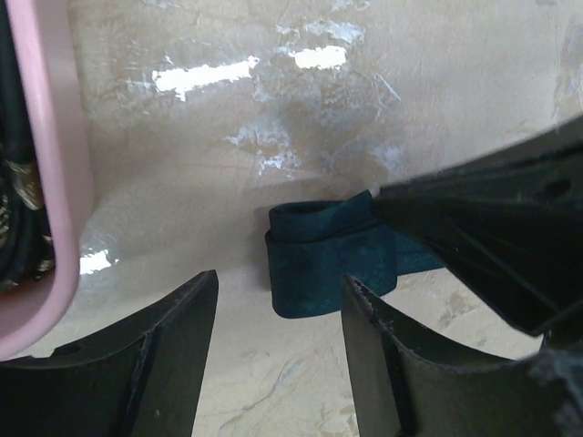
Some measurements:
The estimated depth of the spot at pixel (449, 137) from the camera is 0.23 metres.
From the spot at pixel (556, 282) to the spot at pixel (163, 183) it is 0.17 metres.
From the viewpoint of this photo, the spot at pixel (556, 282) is 0.11 metres away.
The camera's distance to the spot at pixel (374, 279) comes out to 0.19 metres.
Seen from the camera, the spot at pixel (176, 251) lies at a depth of 0.18 metres.
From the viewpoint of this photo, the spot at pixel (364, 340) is 0.10 metres away.
